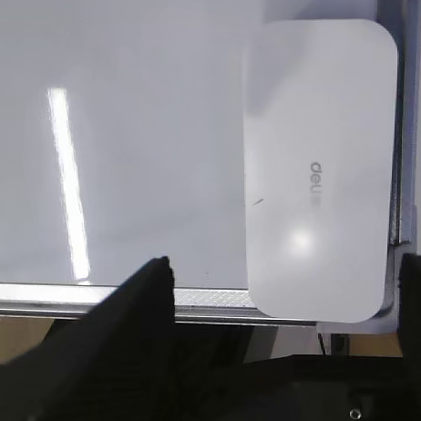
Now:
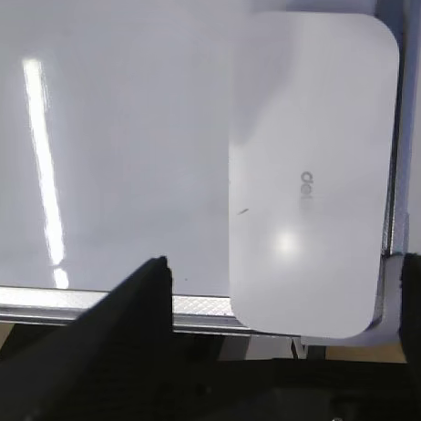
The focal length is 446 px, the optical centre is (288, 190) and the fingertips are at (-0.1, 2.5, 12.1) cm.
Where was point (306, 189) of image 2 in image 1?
[315, 179]
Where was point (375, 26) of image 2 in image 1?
[376, 30]
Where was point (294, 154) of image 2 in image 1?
[303, 147]
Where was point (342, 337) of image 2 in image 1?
[354, 321]
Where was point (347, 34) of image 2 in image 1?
[349, 37]
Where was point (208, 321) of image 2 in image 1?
[229, 312]
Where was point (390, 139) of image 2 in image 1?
[392, 134]
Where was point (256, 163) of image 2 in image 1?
[268, 157]
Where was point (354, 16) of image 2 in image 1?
[356, 22]
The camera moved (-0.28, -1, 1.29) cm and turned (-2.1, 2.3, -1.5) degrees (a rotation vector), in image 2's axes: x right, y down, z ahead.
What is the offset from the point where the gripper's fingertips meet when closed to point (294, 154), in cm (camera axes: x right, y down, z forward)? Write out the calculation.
Same point in image 1: (303, 147)
Lens distortion: small
With the camera's turn undone = (303, 147) rotated by (2.1, -2.3, 1.5) degrees = (286, 131)
Disparity in y = 131 - 154 = -23 px
Pixels from centre = 131 - 190 = -59 px
Depth = (focal length * move down - pixels from centre * move ahead) / disparity = (446 * (-1) - (-59) * 1.29) / (-23) = (-446 - (-76.11)) / (-23) = -369.89 / (-23) = 16.1 cm
Right of the camera = (x - centre x) * depth / focal length = (294 - 288) * 16.1 / 446 = 0.2 cm
Down from the camera = (y - centre y) * depth / focal length = (154 - 190) * 16.1 / 446 = -1.3 cm
From the fingertips = (right, down, depth) - fingertips = (0.2, -1.3, 16.1) - (-0.1, 2.5, 12.1) = (0.3, -3.8, 4.0) cm
Would closing now pinch that exact spot? no
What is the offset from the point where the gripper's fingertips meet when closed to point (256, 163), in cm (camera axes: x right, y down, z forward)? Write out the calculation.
Same point in image 1: (268, 157)
Lens distortion: small
With the camera's turn undone = (268, 157) rotated by (2.1, -2.3, 1.5) degrees = (251, 140)
Disparity in y = 140 - 163 = -23 px
Pixels from centre = 140 - 190 = -50 px
Depth = (focal length * move down - pixels from centre * move ahead) / disparity = (446 * (-1) - (-50) * 1.29) / (-23) = (-446 - (-64.5)) / (-23) = -381.5 / (-23) = 16.6 cm
Right of the camera = (x - centre x) * depth / focal length = (256 - 288) * 16.6 / 446 = -1.2 cm
Down from the camera = (y - centre y) * depth / focal length = (163 - 190) * 16.6 / 446 = -1.0 cm
From the fingertips = (right, down, depth) - fingertips = (-1.2, -1.0, 16.6) - (-0.1, 2.5, 12.1) = (-1.1, -3.5, 4.5) cm
Would closing now pinch that exact spot? no
